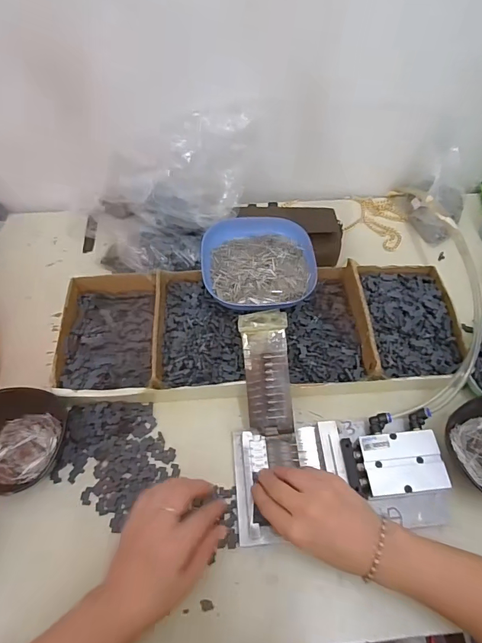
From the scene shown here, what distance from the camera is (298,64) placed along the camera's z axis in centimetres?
78.7

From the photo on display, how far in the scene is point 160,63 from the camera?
80.5 centimetres

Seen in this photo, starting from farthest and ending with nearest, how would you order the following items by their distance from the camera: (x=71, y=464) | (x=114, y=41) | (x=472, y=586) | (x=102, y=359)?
(x=114, y=41) → (x=102, y=359) → (x=71, y=464) → (x=472, y=586)

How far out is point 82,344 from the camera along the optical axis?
51.0 cm

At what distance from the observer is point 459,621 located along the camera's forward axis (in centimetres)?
32.6

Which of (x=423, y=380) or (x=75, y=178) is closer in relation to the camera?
(x=423, y=380)

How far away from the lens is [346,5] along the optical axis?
74.3cm

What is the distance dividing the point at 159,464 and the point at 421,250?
493 millimetres

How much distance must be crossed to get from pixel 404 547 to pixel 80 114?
866mm

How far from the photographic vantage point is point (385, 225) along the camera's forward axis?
64.6 cm

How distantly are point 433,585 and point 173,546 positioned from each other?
0.790ft

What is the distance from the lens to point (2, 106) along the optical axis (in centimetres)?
69.1

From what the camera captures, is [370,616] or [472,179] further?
[472,179]

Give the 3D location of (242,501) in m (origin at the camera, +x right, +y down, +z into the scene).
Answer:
(0.002, 0.189, 0.406)

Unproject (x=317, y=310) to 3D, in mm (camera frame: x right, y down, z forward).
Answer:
(103, -13, 527)

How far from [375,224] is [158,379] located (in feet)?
1.377

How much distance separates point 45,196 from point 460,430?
807mm

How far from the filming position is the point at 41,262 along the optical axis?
1.995 feet

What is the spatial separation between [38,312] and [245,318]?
0.994ft

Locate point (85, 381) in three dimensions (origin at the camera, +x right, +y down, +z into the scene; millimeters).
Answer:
(-180, 72, 470)

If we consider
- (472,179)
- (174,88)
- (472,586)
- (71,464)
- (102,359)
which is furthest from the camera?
(174,88)

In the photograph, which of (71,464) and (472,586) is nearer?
(472,586)

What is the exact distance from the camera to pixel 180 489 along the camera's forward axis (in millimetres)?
357
